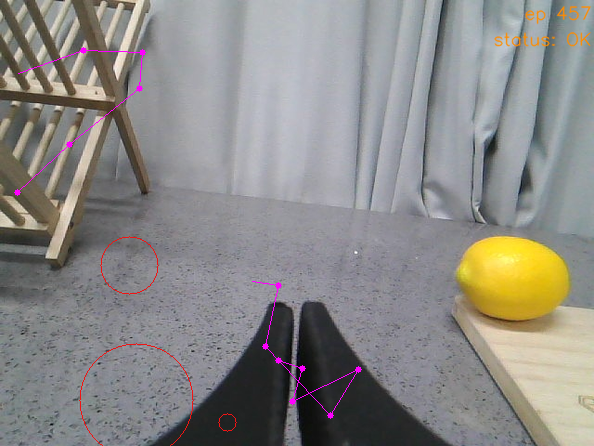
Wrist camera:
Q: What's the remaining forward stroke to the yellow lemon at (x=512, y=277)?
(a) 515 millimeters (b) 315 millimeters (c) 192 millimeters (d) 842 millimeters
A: c
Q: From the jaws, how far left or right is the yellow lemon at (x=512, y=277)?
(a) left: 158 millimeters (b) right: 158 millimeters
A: b
